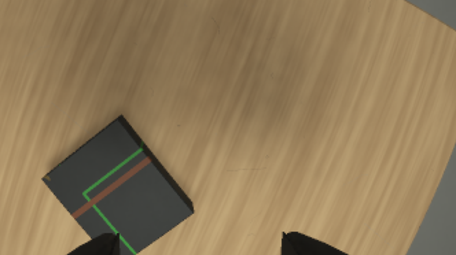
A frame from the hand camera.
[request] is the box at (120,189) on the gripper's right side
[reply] Nope.
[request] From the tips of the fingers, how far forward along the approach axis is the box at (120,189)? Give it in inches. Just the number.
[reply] 4.6
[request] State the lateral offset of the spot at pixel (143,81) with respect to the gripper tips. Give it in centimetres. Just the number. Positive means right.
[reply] -3.0
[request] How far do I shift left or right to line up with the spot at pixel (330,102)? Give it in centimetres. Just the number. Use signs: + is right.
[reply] 9.9
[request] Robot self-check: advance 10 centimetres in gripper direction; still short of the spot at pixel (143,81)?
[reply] Yep.
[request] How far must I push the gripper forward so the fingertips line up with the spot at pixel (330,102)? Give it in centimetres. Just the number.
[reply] 14.2
